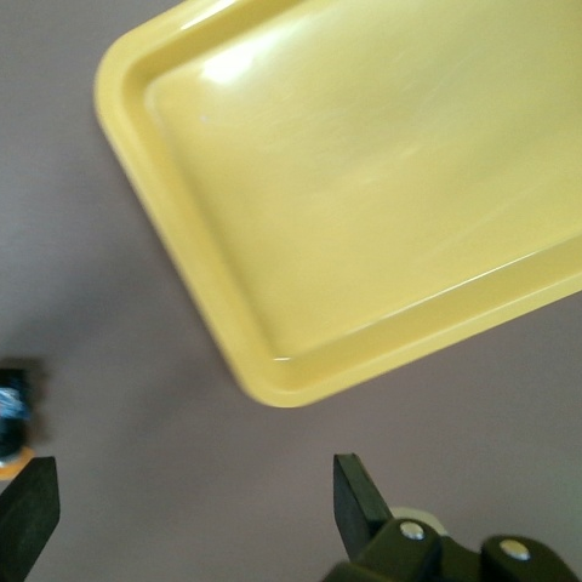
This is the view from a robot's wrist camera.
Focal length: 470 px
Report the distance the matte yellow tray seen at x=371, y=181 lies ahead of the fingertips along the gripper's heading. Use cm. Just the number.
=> 16.4
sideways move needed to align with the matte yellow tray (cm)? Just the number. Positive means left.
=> -10.9
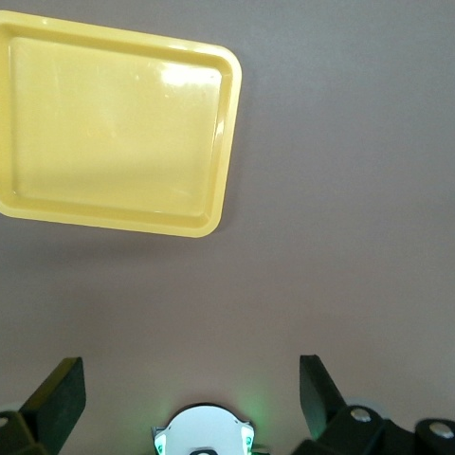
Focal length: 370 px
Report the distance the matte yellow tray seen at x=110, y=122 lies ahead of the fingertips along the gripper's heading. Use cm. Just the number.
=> 37.9
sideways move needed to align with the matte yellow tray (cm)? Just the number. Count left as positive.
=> +13.6
